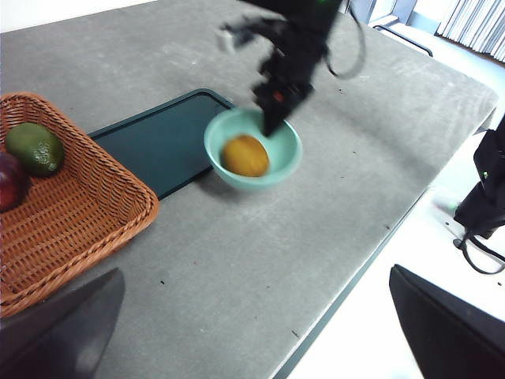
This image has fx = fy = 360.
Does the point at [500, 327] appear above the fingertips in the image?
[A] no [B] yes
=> A
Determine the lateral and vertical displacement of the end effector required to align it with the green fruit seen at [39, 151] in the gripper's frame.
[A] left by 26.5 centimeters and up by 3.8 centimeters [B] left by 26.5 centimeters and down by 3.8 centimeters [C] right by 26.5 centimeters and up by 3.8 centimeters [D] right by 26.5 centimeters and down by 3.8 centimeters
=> B
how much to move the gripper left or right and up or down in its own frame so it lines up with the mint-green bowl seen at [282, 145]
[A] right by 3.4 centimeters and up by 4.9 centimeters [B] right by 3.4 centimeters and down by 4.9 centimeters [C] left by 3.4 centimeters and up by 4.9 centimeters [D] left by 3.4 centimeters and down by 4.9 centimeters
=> B
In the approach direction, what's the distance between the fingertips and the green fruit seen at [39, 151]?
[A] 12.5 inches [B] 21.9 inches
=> A
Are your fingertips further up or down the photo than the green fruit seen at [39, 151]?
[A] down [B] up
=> A
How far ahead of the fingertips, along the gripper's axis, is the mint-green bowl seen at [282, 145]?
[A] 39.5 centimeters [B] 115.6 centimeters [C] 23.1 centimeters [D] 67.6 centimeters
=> A
